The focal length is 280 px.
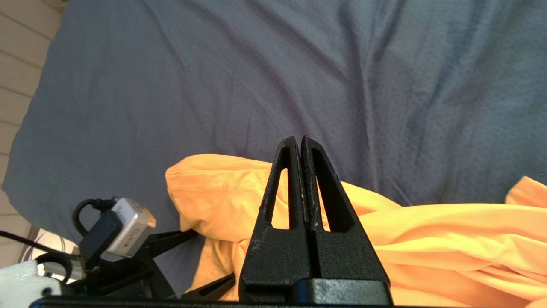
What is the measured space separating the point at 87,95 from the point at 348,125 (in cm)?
48.4

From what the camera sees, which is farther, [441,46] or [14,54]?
[14,54]

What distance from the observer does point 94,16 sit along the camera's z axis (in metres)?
0.566

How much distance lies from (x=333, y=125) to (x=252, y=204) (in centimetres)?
14.7

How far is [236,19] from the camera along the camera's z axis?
462 mm

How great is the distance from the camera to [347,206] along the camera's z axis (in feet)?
0.308

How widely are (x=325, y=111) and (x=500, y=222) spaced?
223 millimetres

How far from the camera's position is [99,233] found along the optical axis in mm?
244

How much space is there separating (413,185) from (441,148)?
0.175ft

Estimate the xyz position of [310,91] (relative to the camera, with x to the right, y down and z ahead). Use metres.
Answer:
(0.051, -0.089, 0.390)

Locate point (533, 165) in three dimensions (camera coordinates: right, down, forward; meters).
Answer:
(0.271, 0.011, 0.284)

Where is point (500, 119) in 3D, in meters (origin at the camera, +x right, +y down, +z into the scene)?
(0.255, -0.040, 0.307)

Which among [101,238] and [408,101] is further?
[408,101]

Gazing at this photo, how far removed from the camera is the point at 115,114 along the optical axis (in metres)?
0.487

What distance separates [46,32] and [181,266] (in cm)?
130.6

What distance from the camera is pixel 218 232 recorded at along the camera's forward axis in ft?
1.109

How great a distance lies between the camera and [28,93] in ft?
3.798

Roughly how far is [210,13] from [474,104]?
0.426 metres

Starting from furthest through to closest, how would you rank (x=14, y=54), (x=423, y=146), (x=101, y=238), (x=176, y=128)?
(x=14, y=54) > (x=176, y=128) > (x=423, y=146) > (x=101, y=238)

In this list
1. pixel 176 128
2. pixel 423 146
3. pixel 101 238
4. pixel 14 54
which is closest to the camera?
pixel 101 238

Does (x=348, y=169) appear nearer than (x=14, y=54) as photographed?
Yes

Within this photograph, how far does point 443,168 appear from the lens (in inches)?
12.18

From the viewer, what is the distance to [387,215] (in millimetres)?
285
